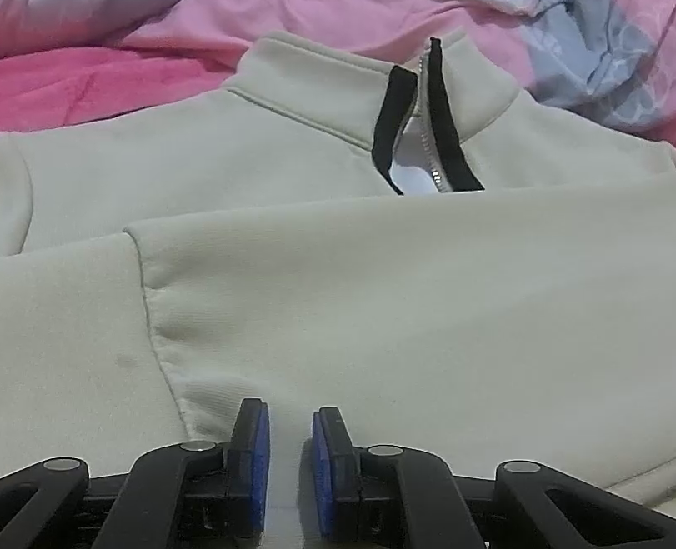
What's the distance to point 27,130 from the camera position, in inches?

11.2 inches

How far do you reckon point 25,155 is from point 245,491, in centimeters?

18.9 centimeters

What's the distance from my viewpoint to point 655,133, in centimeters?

42.9 centimeters

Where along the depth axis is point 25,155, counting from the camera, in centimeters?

22.3 centimeters

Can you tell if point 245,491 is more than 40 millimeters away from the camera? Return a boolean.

True

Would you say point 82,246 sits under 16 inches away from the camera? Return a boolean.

True

